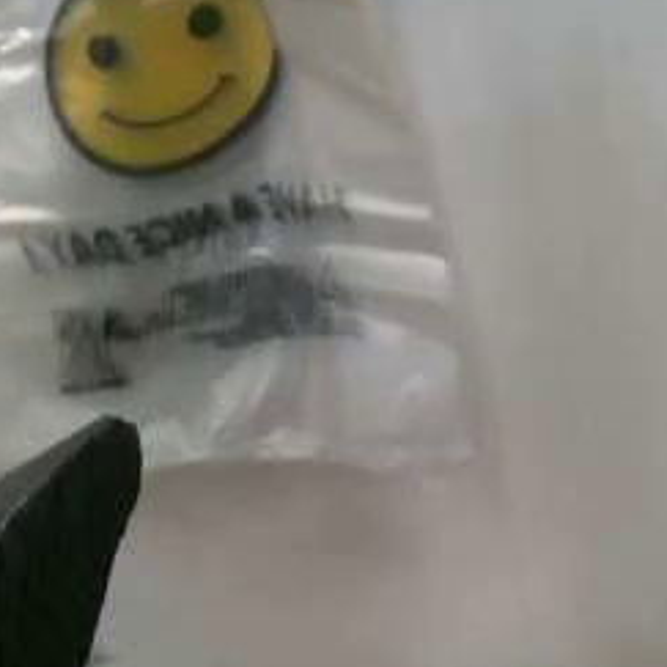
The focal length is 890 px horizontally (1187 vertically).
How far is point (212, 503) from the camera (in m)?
0.60
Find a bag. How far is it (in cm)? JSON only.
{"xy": [177, 163], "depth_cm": 49.2}
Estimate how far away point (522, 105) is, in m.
0.49
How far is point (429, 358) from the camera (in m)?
0.49
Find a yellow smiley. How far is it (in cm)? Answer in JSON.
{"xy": [163, 45], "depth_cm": 46.8}
